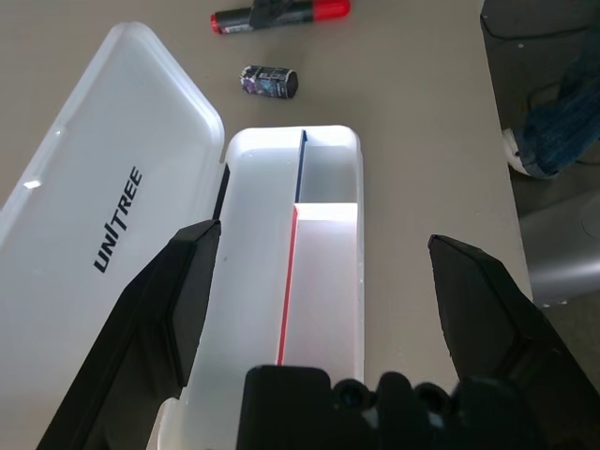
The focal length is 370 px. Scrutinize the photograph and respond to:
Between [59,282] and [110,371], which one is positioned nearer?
[110,371]

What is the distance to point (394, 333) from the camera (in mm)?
183

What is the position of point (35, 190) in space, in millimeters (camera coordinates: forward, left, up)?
(131, 94, 13)

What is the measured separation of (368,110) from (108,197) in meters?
0.186

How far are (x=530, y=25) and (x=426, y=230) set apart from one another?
1.695m

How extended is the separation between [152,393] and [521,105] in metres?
1.488

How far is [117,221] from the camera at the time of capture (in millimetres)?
169

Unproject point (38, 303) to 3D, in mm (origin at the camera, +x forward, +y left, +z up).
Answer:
(131, 92, -27)

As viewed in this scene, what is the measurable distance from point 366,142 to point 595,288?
285 millimetres

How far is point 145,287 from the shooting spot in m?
0.084

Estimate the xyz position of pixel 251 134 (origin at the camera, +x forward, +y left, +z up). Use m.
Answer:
(0.246, 0.031, 0.061)

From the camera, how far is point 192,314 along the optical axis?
94 millimetres

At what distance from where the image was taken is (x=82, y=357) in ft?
0.468

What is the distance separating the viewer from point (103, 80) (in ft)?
0.553

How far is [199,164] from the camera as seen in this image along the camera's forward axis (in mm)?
224

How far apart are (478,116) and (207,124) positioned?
18.1cm

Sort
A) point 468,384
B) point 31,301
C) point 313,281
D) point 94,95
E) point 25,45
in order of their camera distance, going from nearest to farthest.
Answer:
point 468,384, point 31,301, point 94,95, point 313,281, point 25,45

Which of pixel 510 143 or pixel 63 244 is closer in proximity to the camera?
pixel 63 244

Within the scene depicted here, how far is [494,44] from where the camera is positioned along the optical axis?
1431mm

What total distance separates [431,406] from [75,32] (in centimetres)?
48.9

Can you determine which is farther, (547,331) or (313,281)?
(313,281)

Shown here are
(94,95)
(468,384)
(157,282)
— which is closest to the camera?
(468,384)

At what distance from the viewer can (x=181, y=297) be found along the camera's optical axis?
8.5 centimetres
